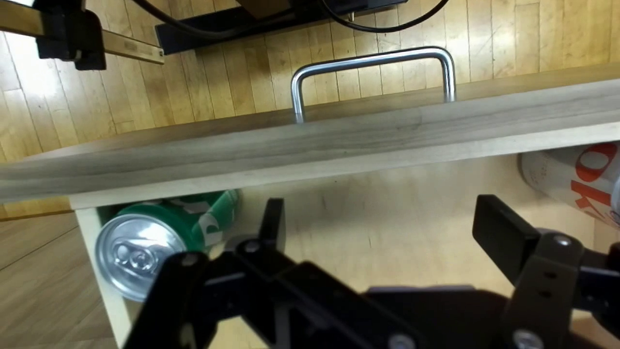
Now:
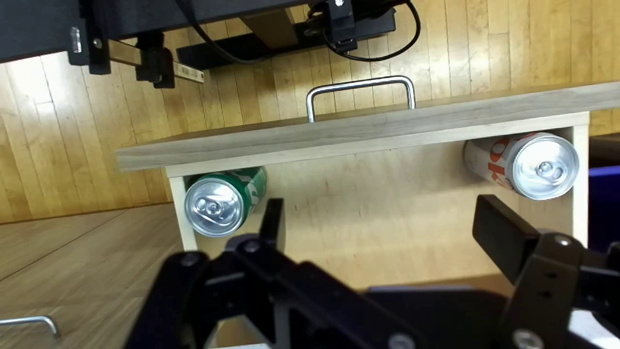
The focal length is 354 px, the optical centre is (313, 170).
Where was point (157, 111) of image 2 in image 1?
[138, 98]
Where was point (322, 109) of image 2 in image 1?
[323, 94]
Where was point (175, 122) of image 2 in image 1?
[158, 110]
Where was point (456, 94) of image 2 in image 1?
[475, 76]
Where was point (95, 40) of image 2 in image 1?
out of view
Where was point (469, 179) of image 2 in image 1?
[525, 195]
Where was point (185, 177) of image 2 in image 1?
[100, 209]
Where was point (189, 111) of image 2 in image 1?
[173, 97]
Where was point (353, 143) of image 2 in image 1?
[363, 156]
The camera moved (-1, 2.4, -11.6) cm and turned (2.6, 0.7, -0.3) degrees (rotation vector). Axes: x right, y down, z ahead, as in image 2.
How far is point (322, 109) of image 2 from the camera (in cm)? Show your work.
Same point in image 1: (323, 94)
Lens distortion: small
Corrected for the turn = (323, 94) rotated by (-2.6, -0.7, 0.3) degrees = (319, 111)
Shift in x = 319 - 322 = -3 px, too small to triangulate
Estimated depth ≈ 108.2 cm
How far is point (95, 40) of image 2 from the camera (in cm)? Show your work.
Same point in image 1: out of view, so can't triangulate
Estimated depth ≈ 27.1 cm
